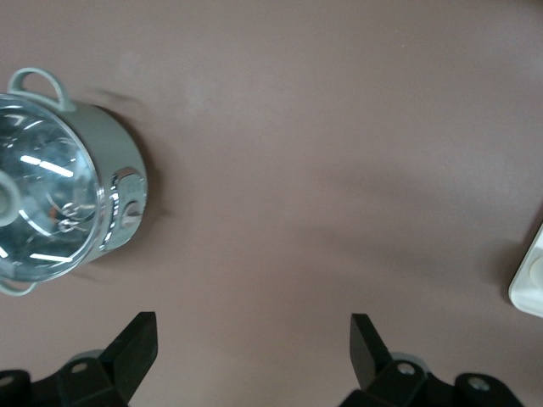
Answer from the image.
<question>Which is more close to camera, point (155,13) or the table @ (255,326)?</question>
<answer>Point (155,13)</answer>
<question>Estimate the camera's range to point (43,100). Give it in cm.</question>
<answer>39.8cm</answer>
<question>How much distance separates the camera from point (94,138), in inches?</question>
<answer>16.3in</answer>
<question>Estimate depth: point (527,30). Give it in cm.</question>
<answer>44.3cm</answer>
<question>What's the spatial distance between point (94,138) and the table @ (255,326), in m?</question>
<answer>0.385m</answer>
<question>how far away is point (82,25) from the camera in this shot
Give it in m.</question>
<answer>0.493m</answer>
